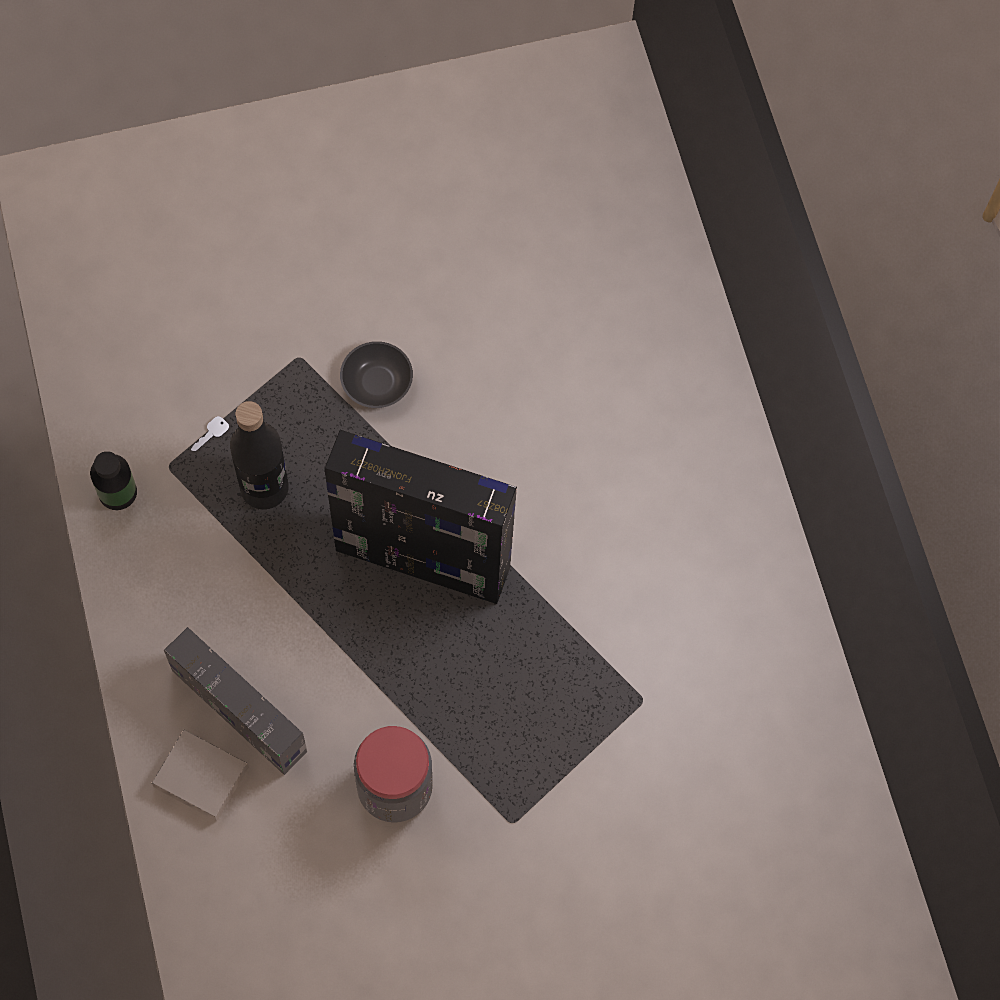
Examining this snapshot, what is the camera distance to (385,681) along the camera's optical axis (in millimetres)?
2650

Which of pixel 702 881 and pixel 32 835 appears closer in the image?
pixel 702 881

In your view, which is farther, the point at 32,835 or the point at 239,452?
the point at 32,835

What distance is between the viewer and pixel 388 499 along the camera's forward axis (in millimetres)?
2473

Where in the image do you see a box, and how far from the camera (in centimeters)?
(200, 775), 258.2 centimeters

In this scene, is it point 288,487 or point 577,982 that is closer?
point 577,982

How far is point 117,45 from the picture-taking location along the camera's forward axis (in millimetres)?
3760

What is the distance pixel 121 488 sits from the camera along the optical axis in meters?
2.67

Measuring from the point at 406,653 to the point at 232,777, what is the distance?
0.26 metres

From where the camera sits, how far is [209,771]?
2584 mm

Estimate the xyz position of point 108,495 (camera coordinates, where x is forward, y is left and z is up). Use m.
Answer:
(2.673, 0.472, 0.005)

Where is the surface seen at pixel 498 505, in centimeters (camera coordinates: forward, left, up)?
(243.9, 0.2, -0.6)

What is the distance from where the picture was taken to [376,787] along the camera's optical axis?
248.0cm

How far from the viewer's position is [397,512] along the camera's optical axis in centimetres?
250.3

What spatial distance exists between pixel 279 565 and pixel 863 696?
0.72 meters

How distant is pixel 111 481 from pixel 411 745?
0.50 meters

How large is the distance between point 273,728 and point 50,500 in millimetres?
1060

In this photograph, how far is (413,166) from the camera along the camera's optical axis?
2.90 m
